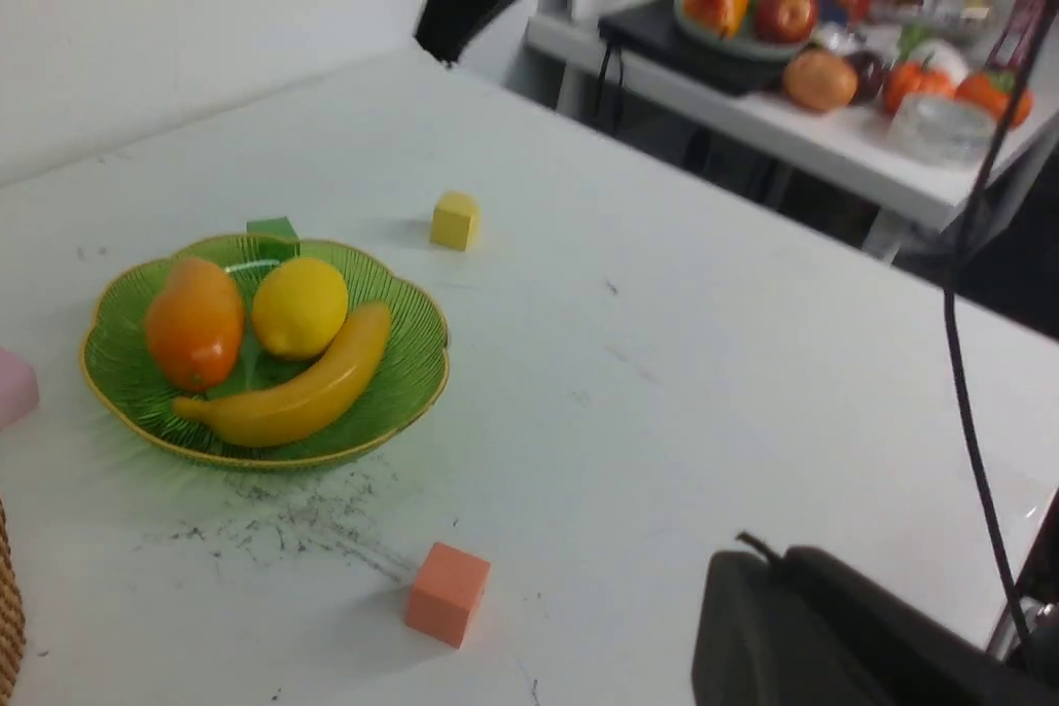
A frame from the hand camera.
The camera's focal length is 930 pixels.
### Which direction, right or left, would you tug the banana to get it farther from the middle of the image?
left

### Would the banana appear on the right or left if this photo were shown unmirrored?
left

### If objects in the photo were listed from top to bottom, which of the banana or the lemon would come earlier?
the lemon

